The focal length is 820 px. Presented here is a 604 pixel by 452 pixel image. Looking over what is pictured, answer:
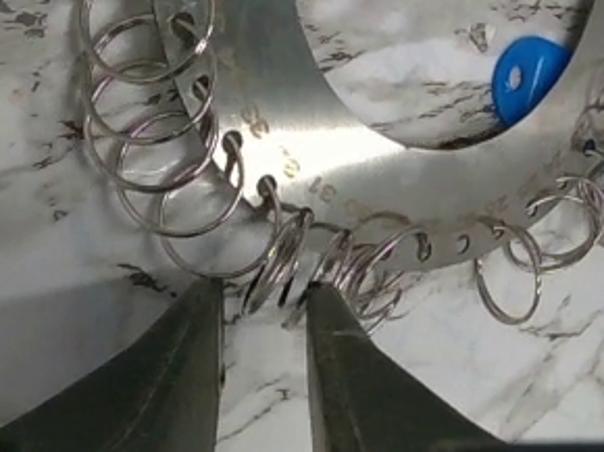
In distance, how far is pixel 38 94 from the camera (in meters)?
0.133

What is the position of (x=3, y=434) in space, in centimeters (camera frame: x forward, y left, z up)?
(8.1, 3.0, -2.1)

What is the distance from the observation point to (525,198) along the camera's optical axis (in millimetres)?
198

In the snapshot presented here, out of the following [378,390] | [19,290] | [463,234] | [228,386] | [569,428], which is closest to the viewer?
[378,390]

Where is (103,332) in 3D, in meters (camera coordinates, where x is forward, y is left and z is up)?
(0.150, 0.037, -0.019)

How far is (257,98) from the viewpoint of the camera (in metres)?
0.153

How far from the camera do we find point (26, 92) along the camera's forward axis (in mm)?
132

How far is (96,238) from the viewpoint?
0.145 m

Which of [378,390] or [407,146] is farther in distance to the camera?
[407,146]

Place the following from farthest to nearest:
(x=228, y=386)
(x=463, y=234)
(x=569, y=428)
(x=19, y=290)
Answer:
(x=569, y=428) → (x=463, y=234) → (x=228, y=386) → (x=19, y=290)

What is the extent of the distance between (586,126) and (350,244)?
0.240 ft

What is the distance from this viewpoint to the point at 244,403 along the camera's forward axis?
17.2 cm

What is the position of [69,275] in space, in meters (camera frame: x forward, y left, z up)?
(0.144, 0.041, -0.009)

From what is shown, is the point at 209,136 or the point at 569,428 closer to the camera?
the point at 209,136

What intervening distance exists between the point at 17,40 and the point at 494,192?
11.2cm

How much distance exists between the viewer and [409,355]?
0.194 m

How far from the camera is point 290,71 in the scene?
6.09 inches

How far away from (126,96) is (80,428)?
7.3cm

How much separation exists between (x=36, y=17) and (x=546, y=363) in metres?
0.160

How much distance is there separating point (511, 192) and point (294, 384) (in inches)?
2.70

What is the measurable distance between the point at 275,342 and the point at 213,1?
2.80 inches

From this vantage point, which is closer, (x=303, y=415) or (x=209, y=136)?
(x=209, y=136)

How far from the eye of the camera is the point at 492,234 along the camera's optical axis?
0.194 m
